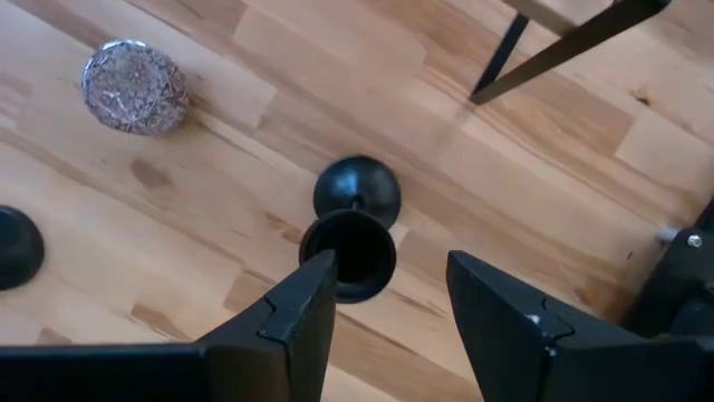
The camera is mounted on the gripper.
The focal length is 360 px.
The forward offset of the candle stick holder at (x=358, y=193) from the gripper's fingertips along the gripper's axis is 6.5 in.
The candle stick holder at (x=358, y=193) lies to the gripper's left.
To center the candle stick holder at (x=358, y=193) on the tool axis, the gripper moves 0.6 in left and 1.5 in down.
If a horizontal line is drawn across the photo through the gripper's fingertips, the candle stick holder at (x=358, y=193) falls above it.
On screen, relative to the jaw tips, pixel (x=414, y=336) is lower.
